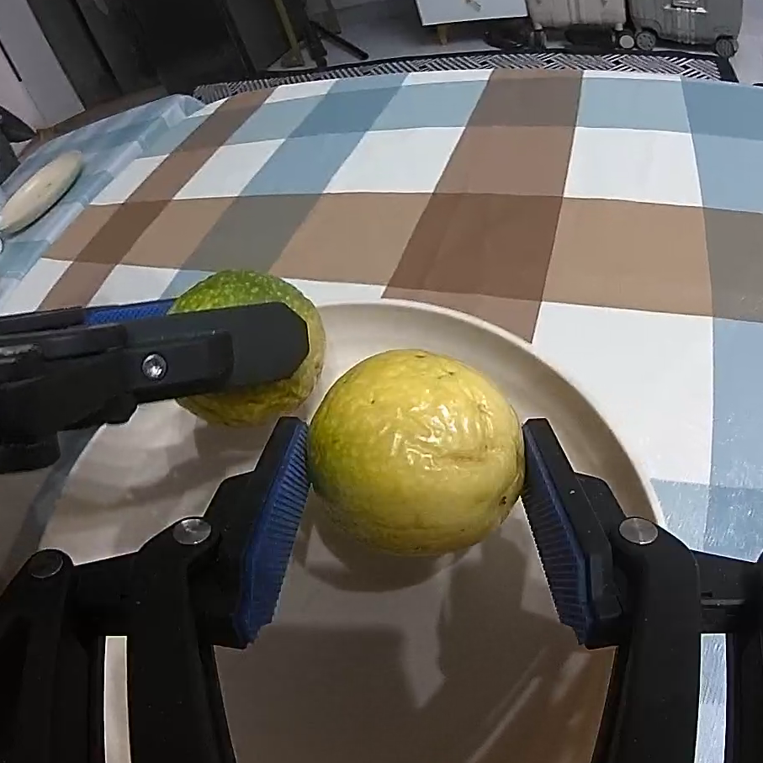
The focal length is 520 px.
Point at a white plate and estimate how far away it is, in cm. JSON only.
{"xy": [400, 687], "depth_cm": 11.1}
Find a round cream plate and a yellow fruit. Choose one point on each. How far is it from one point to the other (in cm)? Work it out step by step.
Round cream plate: at (40, 193), depth ≈ 67.1 cm
Yellow fruit: at (414, 440), depth ≈ 9.9 cm
Gap in the image plane ≈ 64.6 cm
Depth gap = 67.1 - 9.9 = 57.2 cm
Distance = sqrt(gap in the image plane^2 + depth gap^2) = sqrt(64.6^2 + 57.2^2) = 86.3 cm
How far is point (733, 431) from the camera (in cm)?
13.7
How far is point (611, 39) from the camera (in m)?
1.294
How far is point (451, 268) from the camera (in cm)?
21.6
